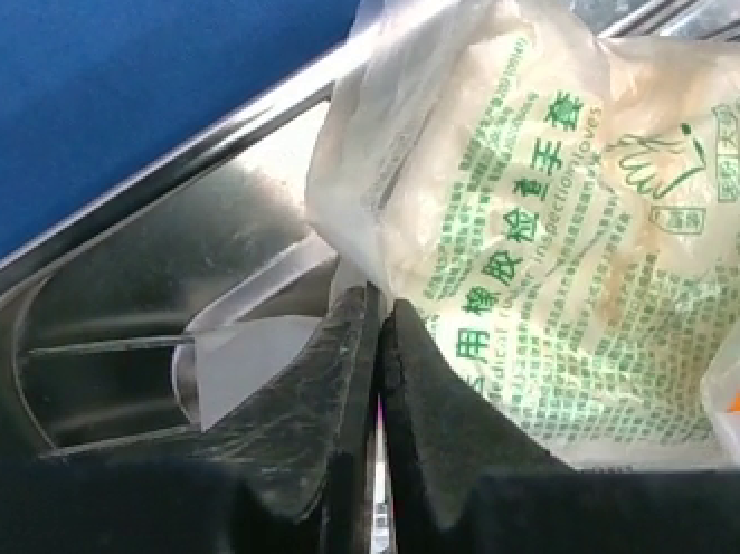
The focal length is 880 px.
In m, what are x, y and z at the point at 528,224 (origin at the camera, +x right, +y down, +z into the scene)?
(0.028, -0.009, 0.151)

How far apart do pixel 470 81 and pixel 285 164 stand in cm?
4.8

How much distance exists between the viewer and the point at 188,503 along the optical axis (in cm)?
3.5

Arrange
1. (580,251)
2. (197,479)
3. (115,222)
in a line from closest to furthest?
(197,479) → (115,222) → (580,251)

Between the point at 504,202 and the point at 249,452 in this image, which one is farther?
the point at 504,202

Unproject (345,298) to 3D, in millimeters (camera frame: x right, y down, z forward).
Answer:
(-4, 3, 140)

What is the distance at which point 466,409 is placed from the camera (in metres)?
0.094

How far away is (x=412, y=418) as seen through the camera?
91 mm

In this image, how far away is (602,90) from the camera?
0.148m

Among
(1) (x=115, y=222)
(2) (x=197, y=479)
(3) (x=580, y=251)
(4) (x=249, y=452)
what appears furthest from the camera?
(3) (x=580, y=251)

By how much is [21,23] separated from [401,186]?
7.8 cm

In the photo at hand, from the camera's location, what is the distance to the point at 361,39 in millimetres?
134

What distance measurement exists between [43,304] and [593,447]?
10.7cm

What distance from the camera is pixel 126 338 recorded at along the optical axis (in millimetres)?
173

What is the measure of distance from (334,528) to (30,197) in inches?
4.77

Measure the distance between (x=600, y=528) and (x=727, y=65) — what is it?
14.6cm

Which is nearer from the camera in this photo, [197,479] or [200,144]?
[197,479]

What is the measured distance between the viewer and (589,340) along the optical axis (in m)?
0.162

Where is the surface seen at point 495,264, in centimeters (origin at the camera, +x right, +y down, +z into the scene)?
(2.2, -0.2, 15.4)

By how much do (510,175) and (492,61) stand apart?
20 mm

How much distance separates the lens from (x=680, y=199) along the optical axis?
0.155 m

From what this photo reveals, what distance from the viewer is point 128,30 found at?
163 mm

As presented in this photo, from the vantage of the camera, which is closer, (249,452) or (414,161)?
(249,452)
